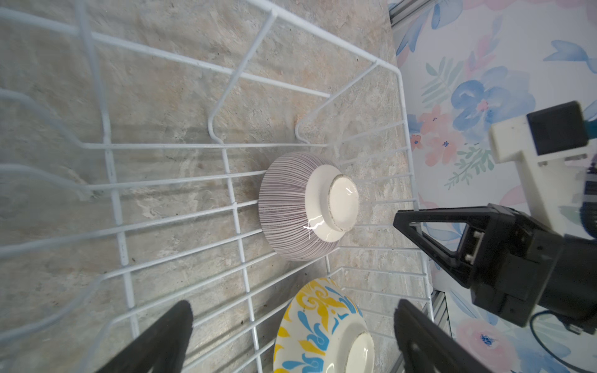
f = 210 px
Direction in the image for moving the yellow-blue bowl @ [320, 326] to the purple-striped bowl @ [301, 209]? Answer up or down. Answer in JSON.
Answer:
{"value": "up"}
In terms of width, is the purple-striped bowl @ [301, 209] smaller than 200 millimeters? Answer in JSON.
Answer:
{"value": true}
